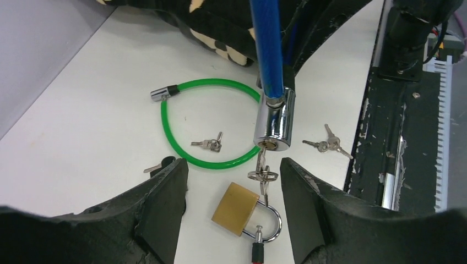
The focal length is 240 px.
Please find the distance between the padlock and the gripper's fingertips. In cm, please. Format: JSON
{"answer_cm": 23.2}
